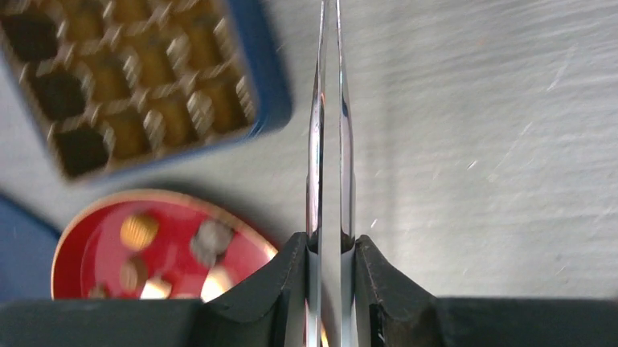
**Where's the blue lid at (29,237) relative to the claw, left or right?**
left

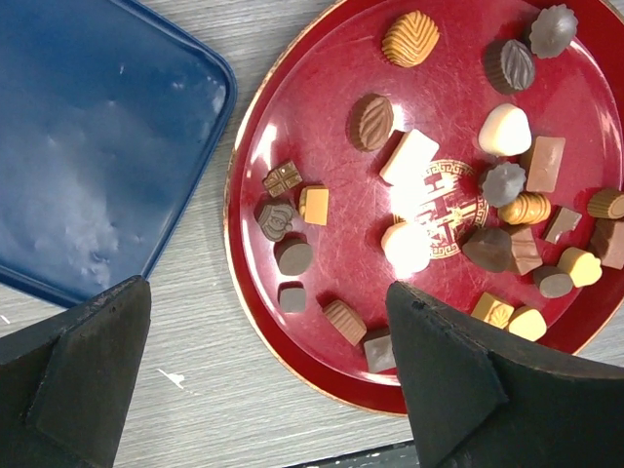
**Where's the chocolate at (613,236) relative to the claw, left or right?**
right

